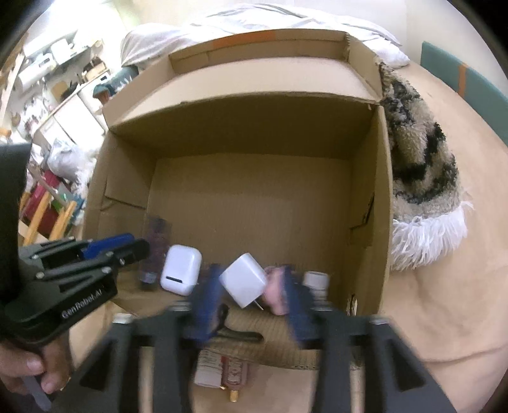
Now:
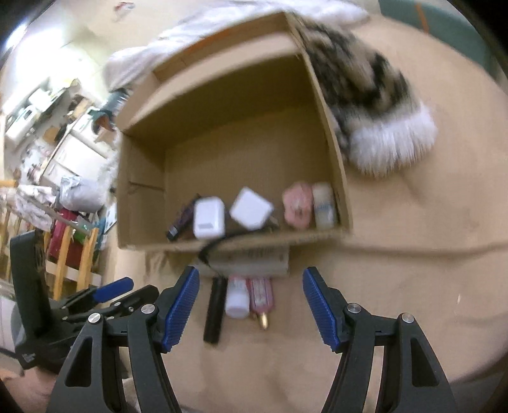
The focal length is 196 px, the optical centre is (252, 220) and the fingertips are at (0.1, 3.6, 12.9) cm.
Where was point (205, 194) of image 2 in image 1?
[186, 238]
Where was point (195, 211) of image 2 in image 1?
[168, 257]
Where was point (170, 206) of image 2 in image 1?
[147, 231]
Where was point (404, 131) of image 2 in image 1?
[439, 229]
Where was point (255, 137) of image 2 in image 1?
[267, 182]
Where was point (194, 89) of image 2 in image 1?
[209, 100]
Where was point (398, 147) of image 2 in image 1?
[428, 249]
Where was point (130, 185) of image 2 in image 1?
[104, 198]
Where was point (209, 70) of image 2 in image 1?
[234, 79]
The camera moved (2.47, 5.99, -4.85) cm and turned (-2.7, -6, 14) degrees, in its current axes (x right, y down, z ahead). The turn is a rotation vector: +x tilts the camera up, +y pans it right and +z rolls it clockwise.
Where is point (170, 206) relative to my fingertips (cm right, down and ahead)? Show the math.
In image 1: (147, 231)
Lens distortion: too large to triangulate
Estimated depth: about 31.6 cm
Right of the camera: about -14.2 cm
Down from the camera: about -2.4 cm
From the fingertips = (right, down, depth) - fingertips = (-14.2, -2.4, 31.6) - (0.1, 3.6, 12.9) = (-14.3, -6.0, 18.7) cm
Would closing now pinch that exact spot? no
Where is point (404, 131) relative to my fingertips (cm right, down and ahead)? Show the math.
In image 1: (439, 229)
Lens distortion: too large to triangulate
Estimated depth: about 15.8 cm
Right of the camera: about 17.6 cm
Down from the camera: about -10.4 cm
From the fingertips = (right, down, depth) - fingertips = (17.6, -10.4, 15.8) - (0.1, 3.6, 12.9) = (17.5, -14.0, 2.9) cm
Would closing now pinch that exact spot? no
